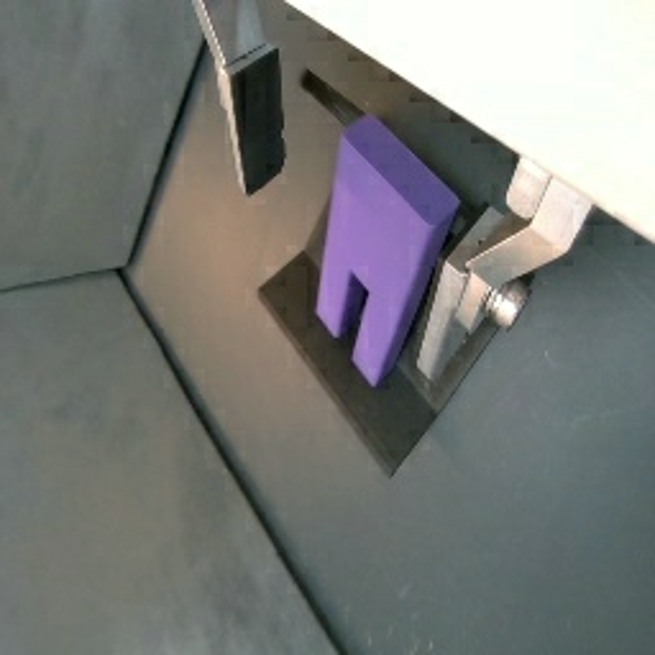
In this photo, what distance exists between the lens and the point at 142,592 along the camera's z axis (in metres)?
0.292

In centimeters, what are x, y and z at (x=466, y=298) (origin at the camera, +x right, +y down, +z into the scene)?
(3.8, -0.6, 10.2)

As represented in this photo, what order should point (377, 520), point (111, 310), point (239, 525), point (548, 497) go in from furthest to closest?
1. point (111, 310)
2. point (239, 525)
3. point (377, 520)
4. point (548, 497)

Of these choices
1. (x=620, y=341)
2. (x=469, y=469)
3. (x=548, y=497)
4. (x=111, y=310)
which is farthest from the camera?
(x=111, y=310)

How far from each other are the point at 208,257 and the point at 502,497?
252 mm

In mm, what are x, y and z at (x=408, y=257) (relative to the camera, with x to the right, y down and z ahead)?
(37, -22, 169)

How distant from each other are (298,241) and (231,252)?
0.064 meters

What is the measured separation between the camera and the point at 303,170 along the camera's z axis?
0.278 metres

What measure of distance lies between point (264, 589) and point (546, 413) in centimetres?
21.2

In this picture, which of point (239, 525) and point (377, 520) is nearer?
point (377, 520)

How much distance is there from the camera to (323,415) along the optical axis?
0.930 ft

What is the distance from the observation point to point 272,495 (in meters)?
0.313

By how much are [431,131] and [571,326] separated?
0.362ft

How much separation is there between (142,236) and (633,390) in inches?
14.94

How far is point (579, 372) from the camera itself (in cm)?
20.1

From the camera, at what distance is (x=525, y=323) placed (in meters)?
0.212

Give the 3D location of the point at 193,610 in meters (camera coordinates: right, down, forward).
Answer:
(-0.092, 0.154, 0.287)

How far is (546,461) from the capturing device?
0.211 m

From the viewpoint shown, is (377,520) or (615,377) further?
(377,520)

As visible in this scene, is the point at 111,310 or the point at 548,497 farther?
the point at 111,310

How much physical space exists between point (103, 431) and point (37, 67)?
0.733 feet

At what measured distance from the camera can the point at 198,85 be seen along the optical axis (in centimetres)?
32.4

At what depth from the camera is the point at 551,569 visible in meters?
0.213
